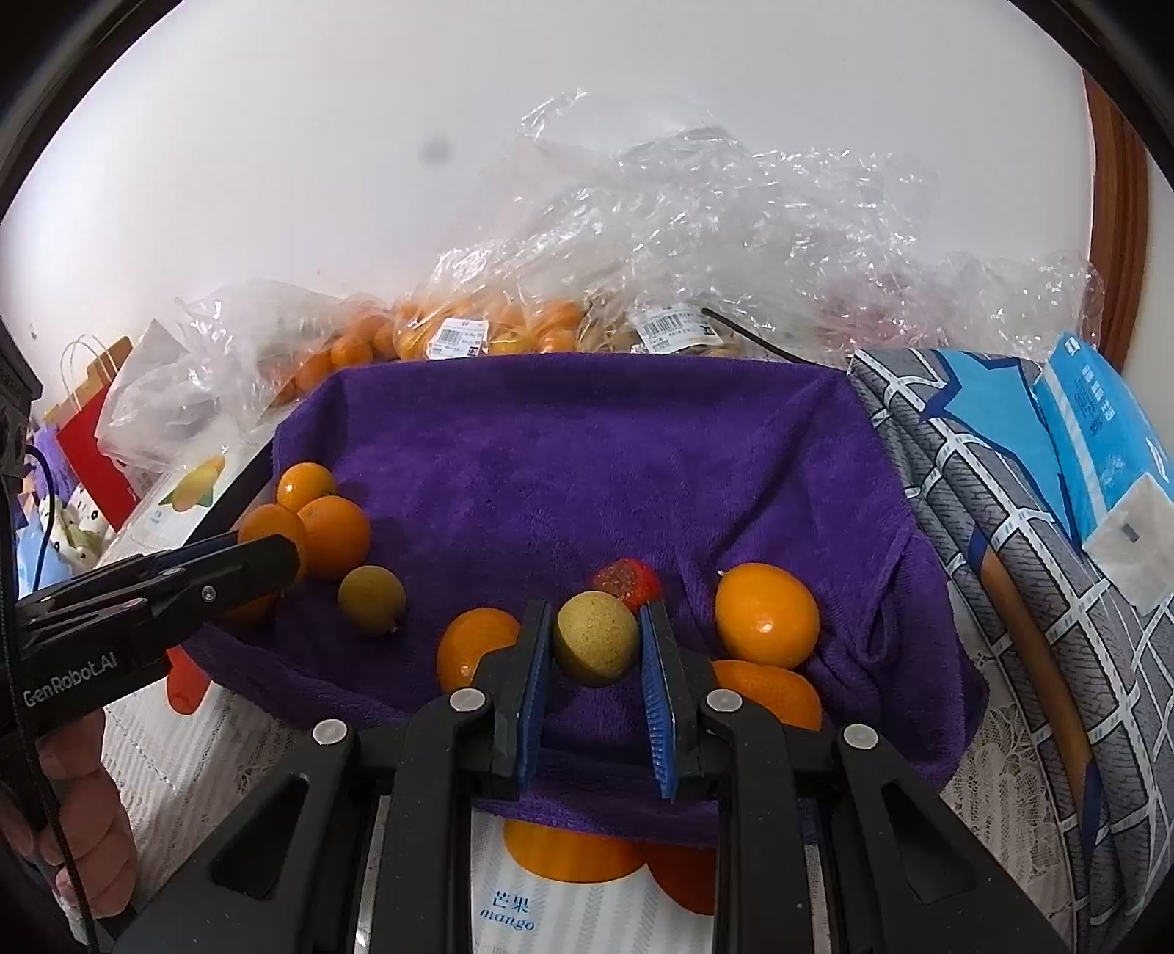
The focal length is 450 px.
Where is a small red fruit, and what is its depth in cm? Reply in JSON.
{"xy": [625, 577], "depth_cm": 14.6}
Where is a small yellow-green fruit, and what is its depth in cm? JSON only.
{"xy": [593, 639], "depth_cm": 10.6}
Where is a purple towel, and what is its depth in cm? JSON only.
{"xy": [587, 456], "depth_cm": 22.7}
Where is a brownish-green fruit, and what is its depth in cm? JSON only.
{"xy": [370, 599], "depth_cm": 15.0}
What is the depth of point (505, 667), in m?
0.09
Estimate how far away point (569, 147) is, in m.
0.29
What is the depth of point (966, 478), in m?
0.13
